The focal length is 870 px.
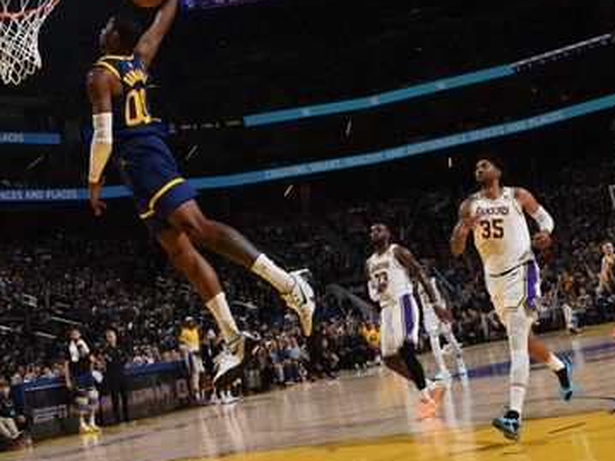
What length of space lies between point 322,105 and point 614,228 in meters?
11.8

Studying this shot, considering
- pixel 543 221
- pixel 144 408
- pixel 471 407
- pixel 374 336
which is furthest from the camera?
pixel 374 336

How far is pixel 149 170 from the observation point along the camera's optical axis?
5083 mm

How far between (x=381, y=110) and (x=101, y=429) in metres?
25.8

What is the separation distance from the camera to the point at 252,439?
9621mm

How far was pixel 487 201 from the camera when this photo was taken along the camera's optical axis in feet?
23.5

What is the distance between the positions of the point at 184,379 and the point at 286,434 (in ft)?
35.9

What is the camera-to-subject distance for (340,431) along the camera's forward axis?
9.19 meters

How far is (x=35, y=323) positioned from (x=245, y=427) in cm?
1400

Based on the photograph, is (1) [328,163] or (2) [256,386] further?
(1) [328,163]

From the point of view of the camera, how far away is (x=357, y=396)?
14209 mm

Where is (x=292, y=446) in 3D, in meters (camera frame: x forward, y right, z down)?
(8.41, -0.17, 2.01)

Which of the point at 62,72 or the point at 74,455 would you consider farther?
the point at 62,72

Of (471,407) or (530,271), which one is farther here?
(471,407)

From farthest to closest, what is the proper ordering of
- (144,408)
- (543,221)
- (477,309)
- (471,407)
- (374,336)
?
1. (477,309)
2. (374,336)
3. (144,408)
4. (471,407)
5. (543,221)

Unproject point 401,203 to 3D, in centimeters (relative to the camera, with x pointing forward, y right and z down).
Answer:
(3644, 370, -116)

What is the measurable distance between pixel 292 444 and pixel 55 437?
9.10m

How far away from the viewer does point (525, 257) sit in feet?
23.9

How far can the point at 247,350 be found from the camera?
210 inches

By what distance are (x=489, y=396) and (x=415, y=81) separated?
2647cm

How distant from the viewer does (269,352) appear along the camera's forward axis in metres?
22.1

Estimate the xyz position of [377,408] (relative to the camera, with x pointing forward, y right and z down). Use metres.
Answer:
(11.33, 0.82, 2.20)

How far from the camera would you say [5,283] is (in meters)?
27.0
